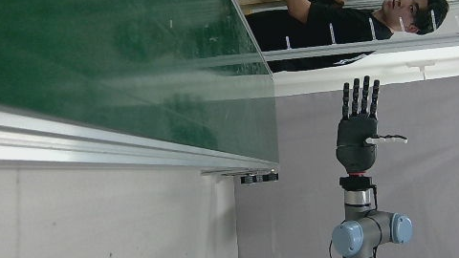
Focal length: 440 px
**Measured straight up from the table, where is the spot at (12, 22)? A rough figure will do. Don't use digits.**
Zero centimetres

